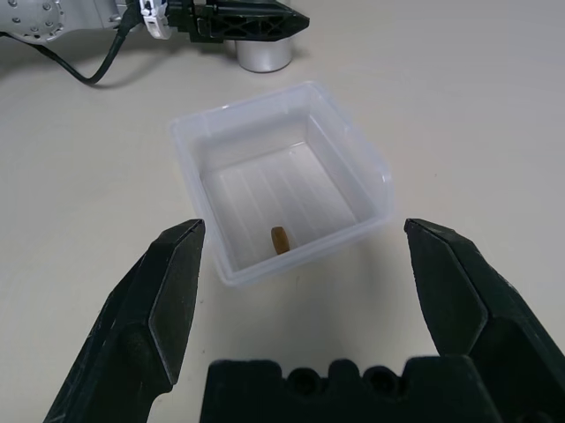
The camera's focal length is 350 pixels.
How far does the spot at column 177, row 405 lie from the point of view of this shot? Roughly is fine. 16 centimeters from the camera.
Order the spot at column 156, row 84 and the medicine seen at column 280, row 239 by distance to the camera: which is closest? The medicine seen at column 280, row 239 is the nearer one.
Which is the closer of the two, the spot at column 139, row 134 or the spot at column 407, row 214? The spot at column 407, row 214 is nearer.
